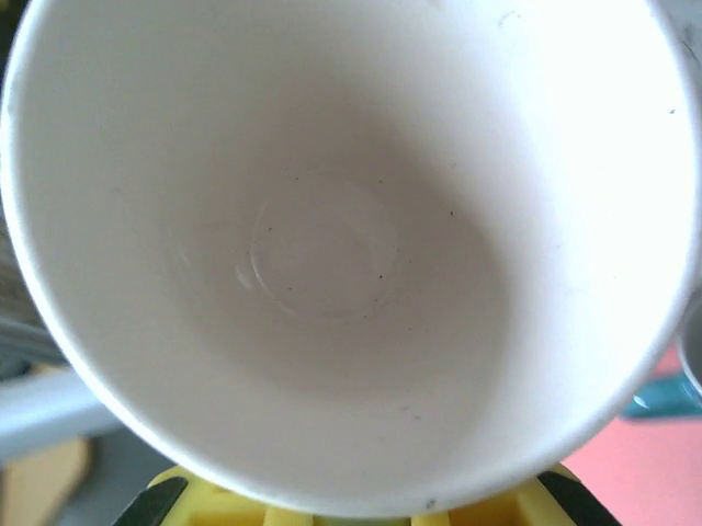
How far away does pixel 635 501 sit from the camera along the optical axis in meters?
0.273

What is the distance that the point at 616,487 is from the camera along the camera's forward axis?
11.09 inches

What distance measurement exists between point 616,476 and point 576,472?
2.5cm

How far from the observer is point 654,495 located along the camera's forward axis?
26.9 cm

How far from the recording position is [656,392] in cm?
21.9

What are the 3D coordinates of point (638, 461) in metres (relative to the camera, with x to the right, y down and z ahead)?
(0.188, 0.132, 0.280)

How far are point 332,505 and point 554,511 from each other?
0.029 meters

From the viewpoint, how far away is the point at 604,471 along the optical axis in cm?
28.8

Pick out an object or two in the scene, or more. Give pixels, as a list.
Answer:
- mug [329, 252]

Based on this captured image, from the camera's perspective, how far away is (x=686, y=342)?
213mm

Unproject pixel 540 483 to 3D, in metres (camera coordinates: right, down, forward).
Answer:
(0.027, 0.032, 0.061)

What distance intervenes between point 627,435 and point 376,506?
31.7 cm

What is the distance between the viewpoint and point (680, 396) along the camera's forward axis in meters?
0.211

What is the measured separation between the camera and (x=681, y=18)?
1.295 ft
